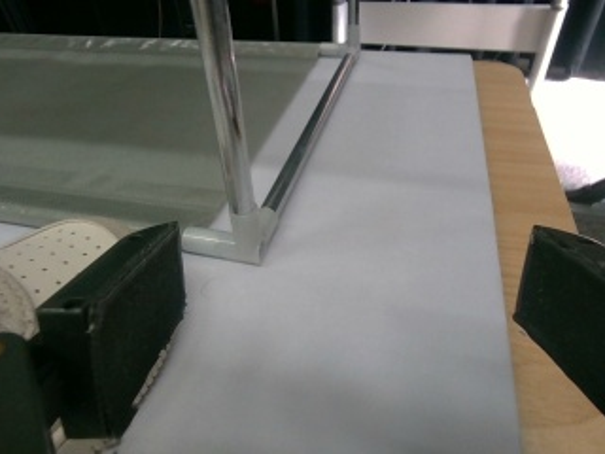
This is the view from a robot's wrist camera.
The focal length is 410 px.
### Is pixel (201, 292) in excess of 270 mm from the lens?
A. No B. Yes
A

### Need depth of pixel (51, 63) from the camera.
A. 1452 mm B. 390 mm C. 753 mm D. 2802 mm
B

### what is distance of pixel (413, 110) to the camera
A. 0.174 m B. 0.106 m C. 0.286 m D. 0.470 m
C

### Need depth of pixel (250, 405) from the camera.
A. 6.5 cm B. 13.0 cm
B

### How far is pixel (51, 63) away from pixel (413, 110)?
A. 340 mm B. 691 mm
A

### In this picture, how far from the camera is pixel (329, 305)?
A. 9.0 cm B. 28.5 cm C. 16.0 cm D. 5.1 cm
C

